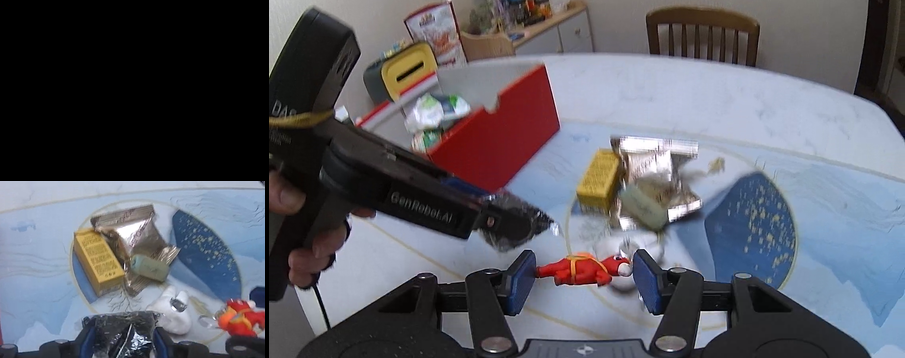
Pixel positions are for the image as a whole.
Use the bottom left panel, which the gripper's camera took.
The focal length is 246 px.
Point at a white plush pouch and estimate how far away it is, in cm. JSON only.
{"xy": [174, 313], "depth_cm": 24.4}
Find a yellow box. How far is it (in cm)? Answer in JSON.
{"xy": [98, 261], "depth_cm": 25.7}
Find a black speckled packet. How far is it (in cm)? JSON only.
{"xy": [126, 346], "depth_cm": 13.5}
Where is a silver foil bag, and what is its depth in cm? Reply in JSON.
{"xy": [131, 238], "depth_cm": 27.5}
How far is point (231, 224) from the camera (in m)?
0.404
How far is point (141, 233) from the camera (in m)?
0.278
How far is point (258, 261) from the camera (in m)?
0.365
